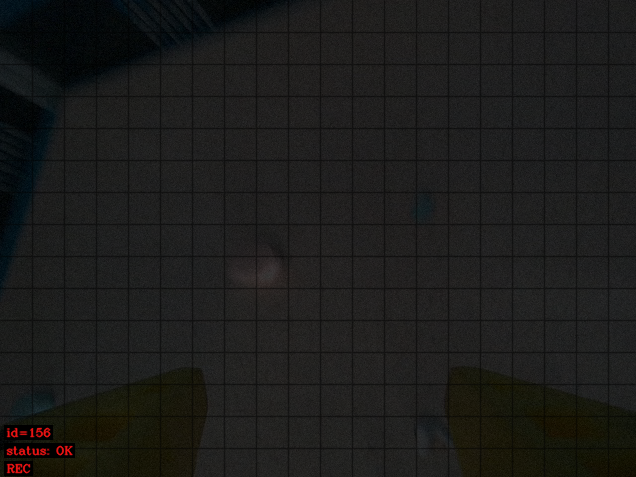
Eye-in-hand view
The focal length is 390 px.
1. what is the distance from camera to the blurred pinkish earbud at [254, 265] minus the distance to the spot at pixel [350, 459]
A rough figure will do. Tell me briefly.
The blurred pinkish earbud at [254, 265] sits 3 inches further back.
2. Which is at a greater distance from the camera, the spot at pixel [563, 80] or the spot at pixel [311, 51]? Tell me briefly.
The spot at pixel [311, 51] is the more distant one.
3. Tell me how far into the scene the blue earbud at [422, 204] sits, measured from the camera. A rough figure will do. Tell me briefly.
I'd say 13 inches.
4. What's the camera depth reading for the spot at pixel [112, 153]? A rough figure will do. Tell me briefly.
Looks like 24 inches.
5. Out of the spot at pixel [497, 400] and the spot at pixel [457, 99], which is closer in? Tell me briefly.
The spot at pixel [497, 400] is nearer.
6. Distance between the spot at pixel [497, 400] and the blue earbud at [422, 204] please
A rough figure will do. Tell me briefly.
Approximately 11 inches.
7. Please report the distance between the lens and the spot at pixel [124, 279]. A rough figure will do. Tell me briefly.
It's roughly 20 inches from the lens.
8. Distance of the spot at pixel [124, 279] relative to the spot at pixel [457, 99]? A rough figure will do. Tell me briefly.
18 inches
